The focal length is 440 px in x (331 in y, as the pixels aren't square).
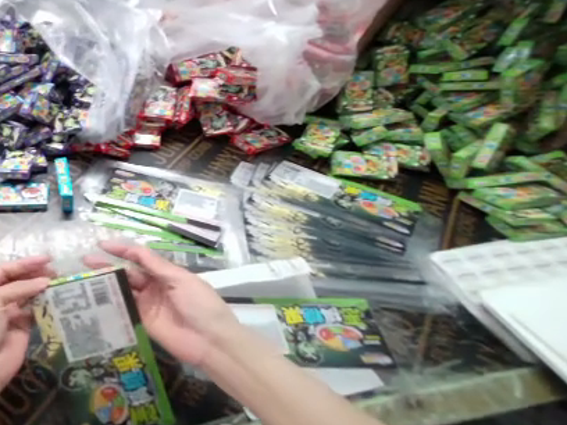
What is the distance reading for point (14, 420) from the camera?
1.280 ft

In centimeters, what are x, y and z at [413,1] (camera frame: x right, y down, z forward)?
(19.8, -43.5, 76.8)

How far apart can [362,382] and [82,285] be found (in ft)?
1.032

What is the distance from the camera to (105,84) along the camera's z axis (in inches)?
21.18

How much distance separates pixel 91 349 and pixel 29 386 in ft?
0.359

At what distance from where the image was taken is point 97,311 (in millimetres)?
370

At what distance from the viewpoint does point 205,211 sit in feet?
2.011

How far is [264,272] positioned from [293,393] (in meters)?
0.195

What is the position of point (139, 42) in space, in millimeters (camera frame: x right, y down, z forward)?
(-174, -308, 556)

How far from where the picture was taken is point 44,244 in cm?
49.9

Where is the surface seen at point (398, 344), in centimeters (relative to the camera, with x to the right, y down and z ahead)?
(9.5, 17.1, 59.6)

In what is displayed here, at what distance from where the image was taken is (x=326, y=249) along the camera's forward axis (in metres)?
0.631

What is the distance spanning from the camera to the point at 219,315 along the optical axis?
0.370 meters

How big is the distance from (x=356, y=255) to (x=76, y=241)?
33.6cm

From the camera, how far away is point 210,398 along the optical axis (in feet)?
1.585

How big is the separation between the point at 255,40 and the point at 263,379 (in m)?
0.467

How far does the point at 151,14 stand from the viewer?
1.837 ft
